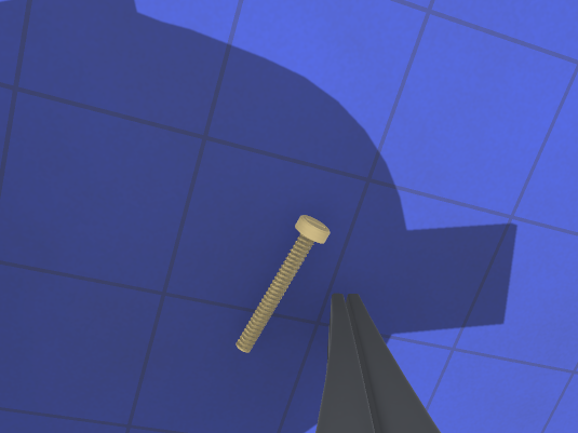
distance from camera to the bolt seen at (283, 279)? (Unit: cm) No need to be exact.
10 centimetres
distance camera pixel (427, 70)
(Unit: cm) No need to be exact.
9 centimetres
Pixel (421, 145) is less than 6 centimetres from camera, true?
Nope
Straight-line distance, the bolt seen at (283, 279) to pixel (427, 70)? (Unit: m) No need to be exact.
0.04 metres
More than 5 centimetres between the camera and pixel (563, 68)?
Yep
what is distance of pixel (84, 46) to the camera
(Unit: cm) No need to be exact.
8 centimetres
